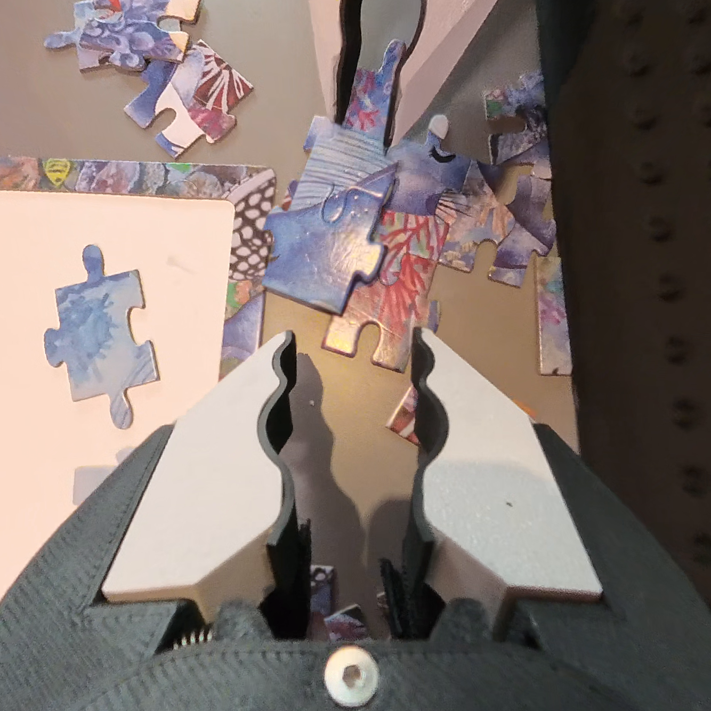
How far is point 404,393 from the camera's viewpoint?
165 millimetres

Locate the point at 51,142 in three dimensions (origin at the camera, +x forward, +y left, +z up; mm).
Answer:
(190, 131, 91)

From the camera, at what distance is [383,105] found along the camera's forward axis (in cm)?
18.0

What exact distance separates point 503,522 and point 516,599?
0.042ft

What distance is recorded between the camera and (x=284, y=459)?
0.529ft

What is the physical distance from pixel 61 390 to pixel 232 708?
0.535 ft

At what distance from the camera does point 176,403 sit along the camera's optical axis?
167 millimetres

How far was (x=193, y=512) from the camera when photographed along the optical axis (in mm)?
72

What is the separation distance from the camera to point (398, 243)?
176 mm

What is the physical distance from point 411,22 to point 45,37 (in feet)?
0.534

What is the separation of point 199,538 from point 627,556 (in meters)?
0.067

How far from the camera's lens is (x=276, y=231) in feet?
0.580

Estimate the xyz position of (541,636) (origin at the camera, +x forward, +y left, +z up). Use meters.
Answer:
(0.055, -0.024, -0.037)

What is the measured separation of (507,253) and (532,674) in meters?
0.154

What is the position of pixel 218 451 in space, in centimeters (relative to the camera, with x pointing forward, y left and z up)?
(8.5, 2.8, -1.9)

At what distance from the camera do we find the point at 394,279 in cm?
17.4

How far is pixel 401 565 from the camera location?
0.501 ft

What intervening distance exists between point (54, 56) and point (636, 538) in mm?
274
